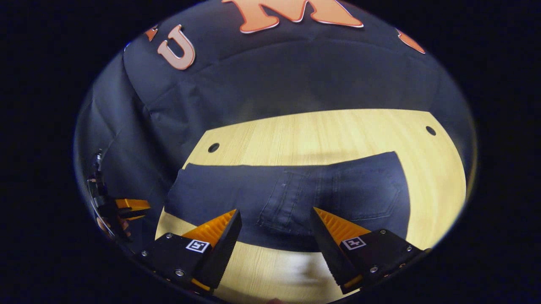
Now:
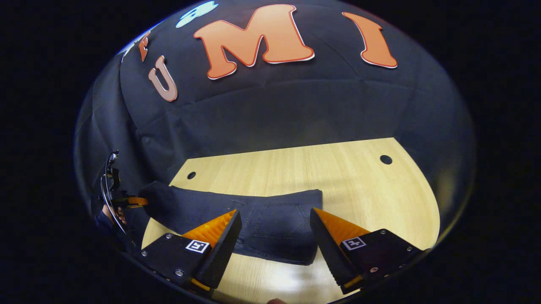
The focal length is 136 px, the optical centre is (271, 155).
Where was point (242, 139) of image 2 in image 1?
[279, 101]
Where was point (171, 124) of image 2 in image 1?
[186, 93]
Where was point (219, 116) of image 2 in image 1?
[252, 74]
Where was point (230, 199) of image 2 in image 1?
[279, 171]
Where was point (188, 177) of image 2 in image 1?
[210, 150]
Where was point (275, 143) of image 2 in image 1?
[319, 106]
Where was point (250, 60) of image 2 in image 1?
[296, 16]
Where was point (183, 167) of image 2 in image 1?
[201, 140]
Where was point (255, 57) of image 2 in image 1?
[301, 14]
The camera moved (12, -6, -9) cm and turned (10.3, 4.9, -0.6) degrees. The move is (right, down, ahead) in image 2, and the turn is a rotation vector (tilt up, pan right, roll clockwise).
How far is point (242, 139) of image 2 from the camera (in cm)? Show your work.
Match in image 1: (279, 101)
Lens distortion: too large to triangulate
Depth ≈ 59.2 cm
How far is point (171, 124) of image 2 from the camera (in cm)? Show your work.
Match in image 1: (186, 93)
Lens distortion: too large to triangulate
Depth ≈ 61.5 cm
